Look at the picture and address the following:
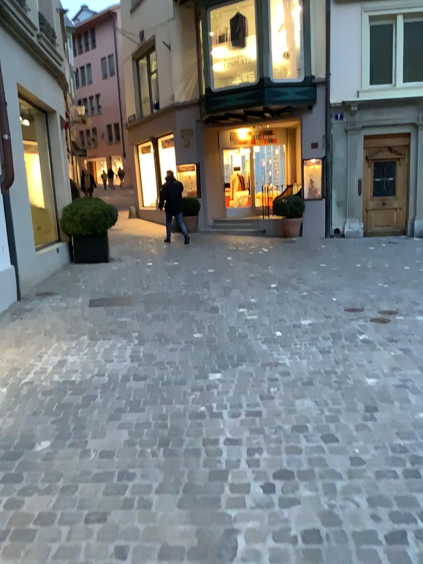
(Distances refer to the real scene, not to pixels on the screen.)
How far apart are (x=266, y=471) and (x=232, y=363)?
4.73 feet

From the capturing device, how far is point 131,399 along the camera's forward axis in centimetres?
314

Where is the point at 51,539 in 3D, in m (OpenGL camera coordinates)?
(-0.60, -0.96, -1.91)

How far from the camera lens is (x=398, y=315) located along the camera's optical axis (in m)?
4.90

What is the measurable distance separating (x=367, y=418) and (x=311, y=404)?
1.11ft

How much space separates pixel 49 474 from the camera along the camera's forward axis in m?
2.35

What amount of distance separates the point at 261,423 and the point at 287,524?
840mm

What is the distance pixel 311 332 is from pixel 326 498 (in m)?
2.44

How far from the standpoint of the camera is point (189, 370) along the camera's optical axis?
3614 mm

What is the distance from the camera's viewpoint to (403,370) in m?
3.51

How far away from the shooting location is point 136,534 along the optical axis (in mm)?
1932

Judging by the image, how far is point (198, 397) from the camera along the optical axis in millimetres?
3164

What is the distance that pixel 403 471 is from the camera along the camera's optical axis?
7.49 ft

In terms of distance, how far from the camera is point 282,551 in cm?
182

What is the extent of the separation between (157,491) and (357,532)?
2.74 ft

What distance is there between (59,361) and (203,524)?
2222 mm

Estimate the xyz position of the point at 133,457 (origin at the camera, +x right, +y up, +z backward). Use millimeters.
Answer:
(-377, -851, -2476)

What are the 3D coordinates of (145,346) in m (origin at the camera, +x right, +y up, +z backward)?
(-0.53, -0.53, -4.15)
